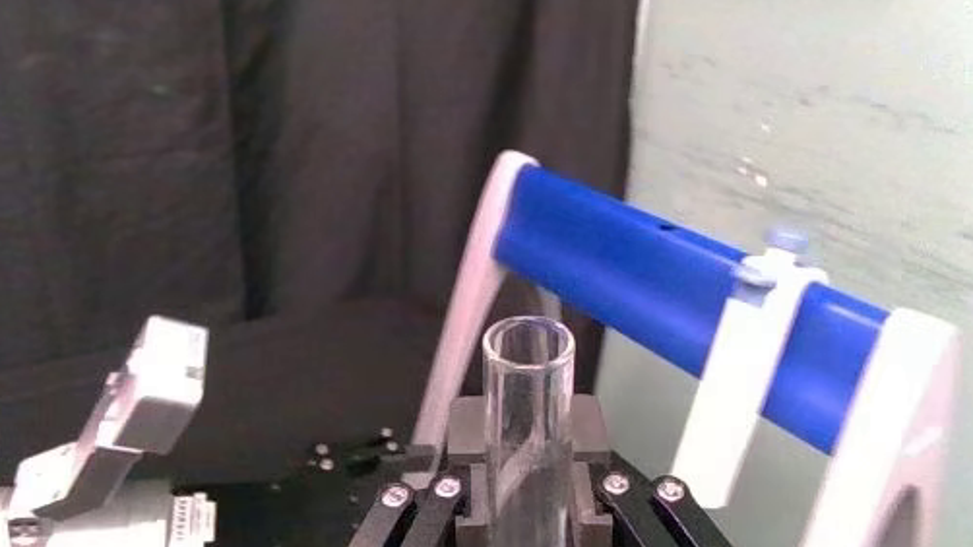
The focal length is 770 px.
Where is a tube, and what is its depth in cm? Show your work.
Location: (530, 352)
Edge pixels: (485, 446), (570, 446)
Span in pixels = 570 - 485 = 85 px
Real span ~ 1.5 cm
Distance = focal length * real span / span in pixels = 770 * 1.5 / 85 = 13.6 cm
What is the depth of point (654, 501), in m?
0.133
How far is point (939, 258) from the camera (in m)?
0.699
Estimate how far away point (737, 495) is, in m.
0.944
